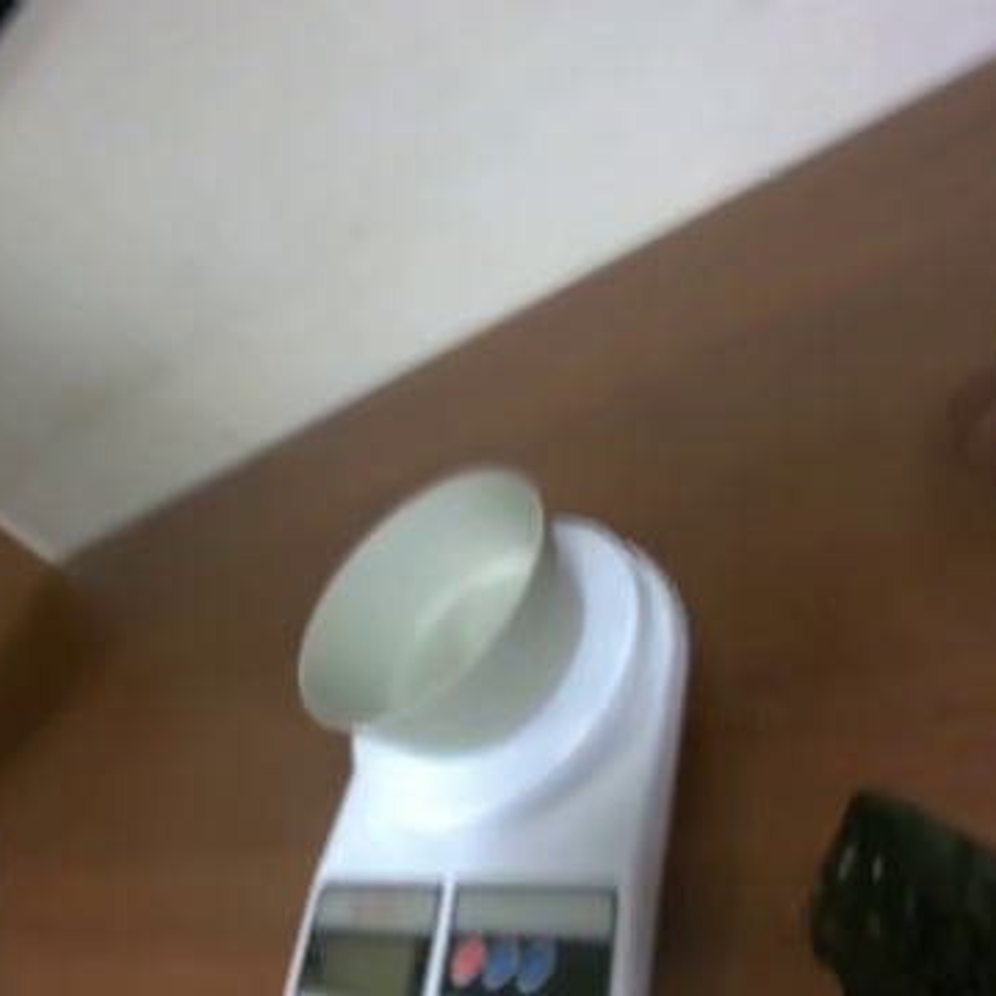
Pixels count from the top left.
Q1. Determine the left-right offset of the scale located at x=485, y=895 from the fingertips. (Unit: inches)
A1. 1.0 right

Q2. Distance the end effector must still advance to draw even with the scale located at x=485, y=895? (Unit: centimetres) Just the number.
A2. 15.6

